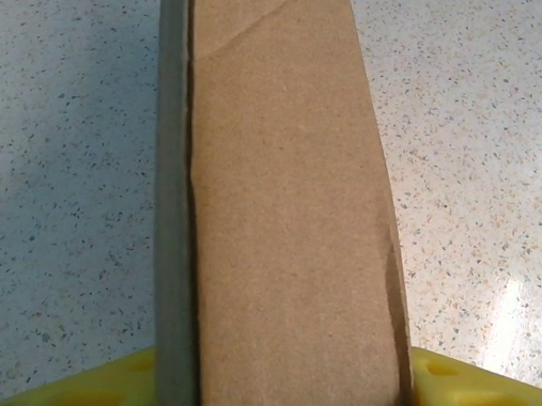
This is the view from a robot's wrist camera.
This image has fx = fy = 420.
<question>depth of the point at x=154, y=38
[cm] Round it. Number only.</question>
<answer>33</answer>
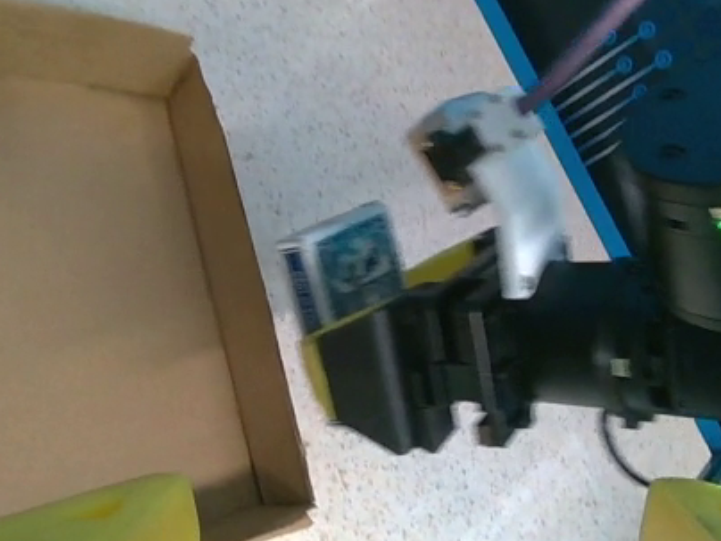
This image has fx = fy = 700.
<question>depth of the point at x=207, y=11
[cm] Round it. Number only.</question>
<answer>52</answer>
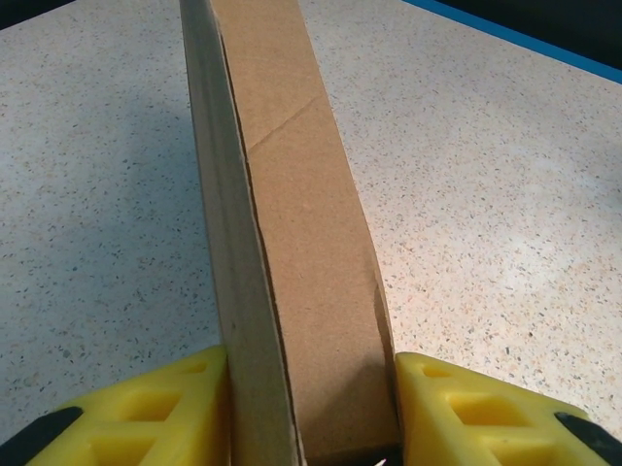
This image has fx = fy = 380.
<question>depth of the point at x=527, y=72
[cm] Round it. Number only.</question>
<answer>51</answer>
